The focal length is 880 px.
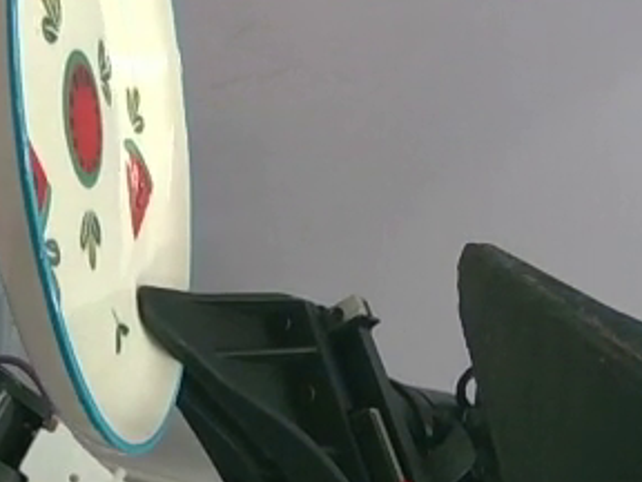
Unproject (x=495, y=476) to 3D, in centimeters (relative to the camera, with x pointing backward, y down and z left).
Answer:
(-40.7, 10.2, -7.5)

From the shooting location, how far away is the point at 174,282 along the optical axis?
0.34 metres

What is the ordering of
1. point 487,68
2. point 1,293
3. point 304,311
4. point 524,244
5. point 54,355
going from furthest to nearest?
1. point 1,293
2. point 524,244
3. point 487,68
4. point 304,311
5. point 54,355

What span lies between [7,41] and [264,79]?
573 mm

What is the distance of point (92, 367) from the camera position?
24.5 centimetres

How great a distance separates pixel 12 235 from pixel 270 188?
23.38 inches

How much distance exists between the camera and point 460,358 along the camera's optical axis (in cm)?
80.1

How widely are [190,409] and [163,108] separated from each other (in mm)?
114

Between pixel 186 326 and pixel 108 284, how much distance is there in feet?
0.14

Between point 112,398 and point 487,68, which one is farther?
point 487,68

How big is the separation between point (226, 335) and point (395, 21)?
423 mm

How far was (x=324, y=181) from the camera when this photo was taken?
2.467ft

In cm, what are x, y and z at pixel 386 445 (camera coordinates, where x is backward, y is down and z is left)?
(-34.1, 7.5, -2.3)

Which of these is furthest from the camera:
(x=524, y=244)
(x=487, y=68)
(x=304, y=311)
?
(x=524, y=244)

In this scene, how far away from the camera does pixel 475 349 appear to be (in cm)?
14.6

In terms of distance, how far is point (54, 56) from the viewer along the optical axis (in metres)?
0.23

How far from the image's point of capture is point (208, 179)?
30.31 inches

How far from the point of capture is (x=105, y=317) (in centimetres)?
27.1

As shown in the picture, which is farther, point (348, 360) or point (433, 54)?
point (433, 54)

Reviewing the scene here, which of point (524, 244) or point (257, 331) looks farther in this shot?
point (524, 244)

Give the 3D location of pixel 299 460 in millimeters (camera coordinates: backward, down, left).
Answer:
(-325, 78, 9)

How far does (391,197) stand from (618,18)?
22.2 centimetres

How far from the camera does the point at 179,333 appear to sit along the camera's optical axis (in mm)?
309
